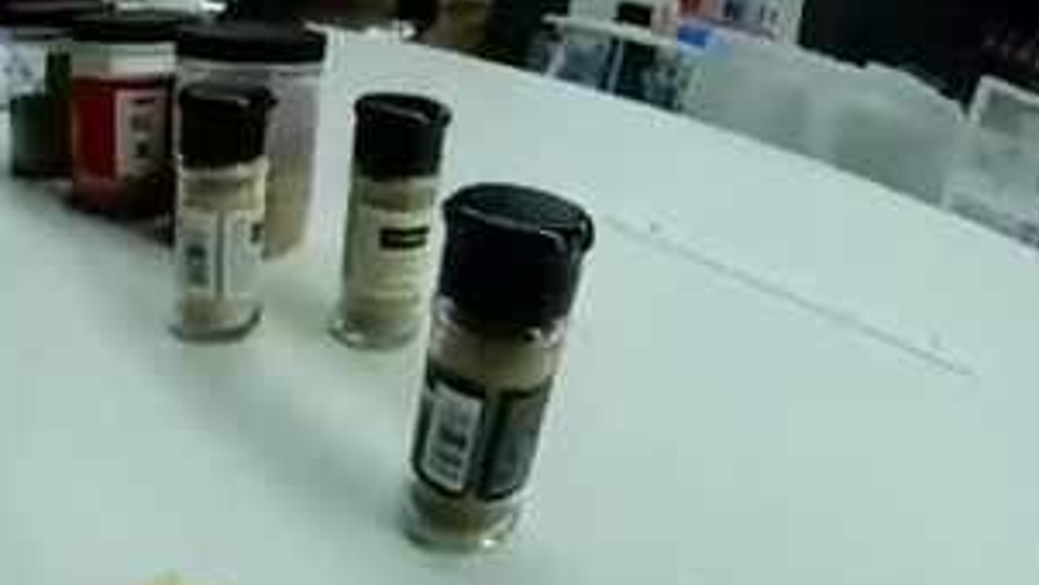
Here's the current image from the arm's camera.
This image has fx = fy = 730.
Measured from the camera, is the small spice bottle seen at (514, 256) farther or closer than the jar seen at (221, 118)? Closer
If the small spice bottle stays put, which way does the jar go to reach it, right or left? Right
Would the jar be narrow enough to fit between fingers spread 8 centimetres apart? Yes
